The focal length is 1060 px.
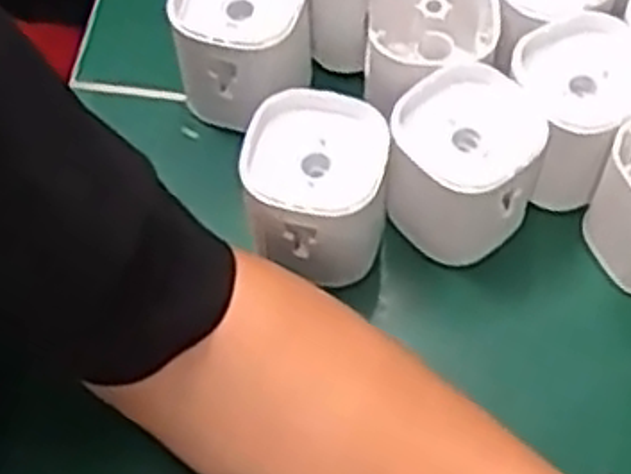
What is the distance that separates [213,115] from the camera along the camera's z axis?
48.6 centimetres

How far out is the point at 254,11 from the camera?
45.9 centimetres

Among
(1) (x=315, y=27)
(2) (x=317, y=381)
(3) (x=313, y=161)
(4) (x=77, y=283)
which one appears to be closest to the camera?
(4) (x=77, y=283)

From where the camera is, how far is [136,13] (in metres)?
0.609

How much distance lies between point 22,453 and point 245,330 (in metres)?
0.124

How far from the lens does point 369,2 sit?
0.459 metres

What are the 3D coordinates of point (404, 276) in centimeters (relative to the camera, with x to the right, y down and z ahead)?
(3.9, 1.7, 45.7)

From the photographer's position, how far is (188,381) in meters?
0.361

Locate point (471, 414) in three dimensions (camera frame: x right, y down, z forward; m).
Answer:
(0.055, 0.063, 0.373)

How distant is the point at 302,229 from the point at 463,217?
6.3 cm

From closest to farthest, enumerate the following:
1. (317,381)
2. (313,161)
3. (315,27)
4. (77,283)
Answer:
(77,283) → (317,381) → (313,161) → (315,27)

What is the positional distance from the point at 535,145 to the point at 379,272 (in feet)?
0.294

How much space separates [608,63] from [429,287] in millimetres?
119

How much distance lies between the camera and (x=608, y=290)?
17.67 inches

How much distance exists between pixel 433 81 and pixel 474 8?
0.172 feet

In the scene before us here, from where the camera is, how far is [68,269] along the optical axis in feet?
1.050

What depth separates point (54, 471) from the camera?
42.5 cm

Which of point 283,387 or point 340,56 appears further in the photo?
point 340,56

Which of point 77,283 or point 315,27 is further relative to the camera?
point 315,27

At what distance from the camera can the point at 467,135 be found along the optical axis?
424mm

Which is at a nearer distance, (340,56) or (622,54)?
(622,54)

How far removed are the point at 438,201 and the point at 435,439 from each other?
101mm

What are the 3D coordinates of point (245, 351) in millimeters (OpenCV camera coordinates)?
(-24, 39, 360)
